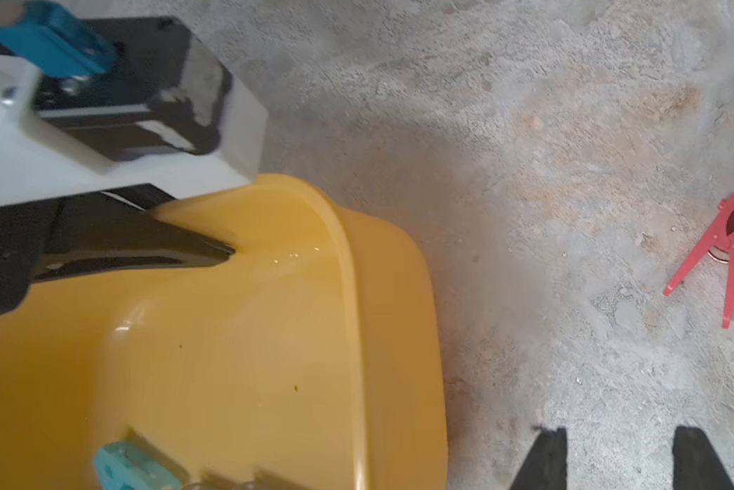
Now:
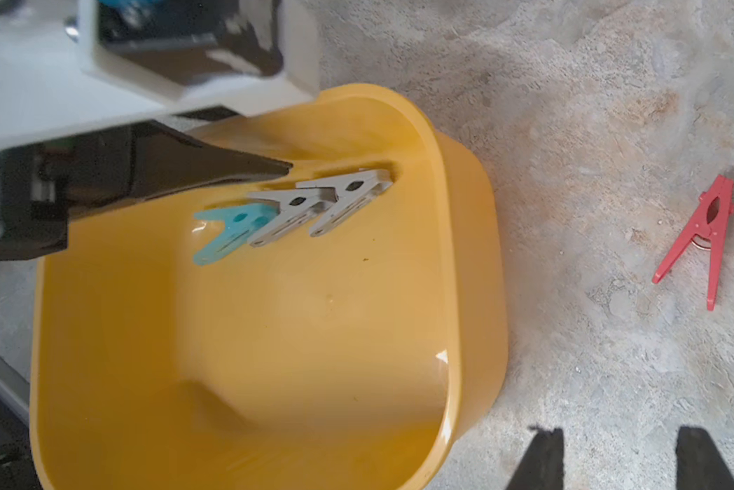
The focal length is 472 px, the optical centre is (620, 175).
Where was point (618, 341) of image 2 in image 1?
[623, 353]
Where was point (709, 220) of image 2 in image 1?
[729, 231]
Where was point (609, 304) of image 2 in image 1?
[615, 313]
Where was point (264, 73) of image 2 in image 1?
moved
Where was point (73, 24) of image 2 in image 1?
moved
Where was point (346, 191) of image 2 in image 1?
moved
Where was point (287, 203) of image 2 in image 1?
moved
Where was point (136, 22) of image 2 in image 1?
moved
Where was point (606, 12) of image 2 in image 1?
out of view
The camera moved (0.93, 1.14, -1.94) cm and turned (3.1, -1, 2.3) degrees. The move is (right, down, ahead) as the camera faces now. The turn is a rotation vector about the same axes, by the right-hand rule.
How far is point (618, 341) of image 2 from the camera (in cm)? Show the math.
Same point in image 1: (623, 353)
Lens distortion: small, but non-square pixels can throw off triangulation
Depth by eye ~ 23.0 cm
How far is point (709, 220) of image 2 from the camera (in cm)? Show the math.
Same point in image 1: (729, 231)
Lens distortion: small
With the camera's turn undone = (729, 231) rotated by (-3.1, 1, -2.3) degrees = (741, 253)
Shift in y = 253 - 220 = 33 px
Pixels from centre = 253 - 175 = 78 px
Depth = (focal length * move down - pixels from centre * move ahead) / shift = (472 * 1.14 - 78 * (-1.94)) / 33 = (538.08 - (-151.32)) / 33 = 689.4 / 33 = 20.9 cm
